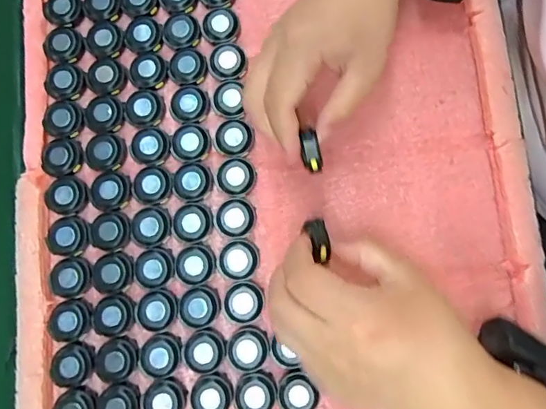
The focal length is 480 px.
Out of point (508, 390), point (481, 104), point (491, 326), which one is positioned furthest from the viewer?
point (481, 104)

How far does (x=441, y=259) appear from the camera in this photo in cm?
35.5

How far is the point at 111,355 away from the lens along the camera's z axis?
0.365 m

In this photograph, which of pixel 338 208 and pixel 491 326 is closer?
pixel 491 326

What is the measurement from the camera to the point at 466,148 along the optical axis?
35.6 cm

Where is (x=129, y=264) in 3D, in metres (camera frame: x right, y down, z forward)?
(-0.107, 0.042, 0.372)

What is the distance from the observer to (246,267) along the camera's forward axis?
1.178 feet

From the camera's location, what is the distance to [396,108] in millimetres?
361

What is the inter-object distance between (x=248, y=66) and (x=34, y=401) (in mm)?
289

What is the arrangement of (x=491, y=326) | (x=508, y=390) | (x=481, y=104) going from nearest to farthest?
(x=508, y=390) < (x=491, y=326) < (x=481, y=104)

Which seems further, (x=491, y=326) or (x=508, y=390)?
(x=491, y=326)

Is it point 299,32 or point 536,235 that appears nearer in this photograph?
point 299,32

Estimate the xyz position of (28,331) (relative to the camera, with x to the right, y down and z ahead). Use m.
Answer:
(-0.177, 0.089, 0.371)

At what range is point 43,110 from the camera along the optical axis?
378 millimetres

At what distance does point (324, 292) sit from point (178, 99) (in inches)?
7.69

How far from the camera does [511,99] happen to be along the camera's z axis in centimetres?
33.9

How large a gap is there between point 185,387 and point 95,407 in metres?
0.065

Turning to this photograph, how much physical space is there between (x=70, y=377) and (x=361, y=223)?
9.27 inches

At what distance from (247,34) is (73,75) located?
0.465 feet

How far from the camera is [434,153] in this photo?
1.180ft

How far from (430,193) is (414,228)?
29mm

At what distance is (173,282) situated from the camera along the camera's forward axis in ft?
1.204

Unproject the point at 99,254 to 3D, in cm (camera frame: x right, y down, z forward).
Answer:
(-12.9, 3.5, 37.1)
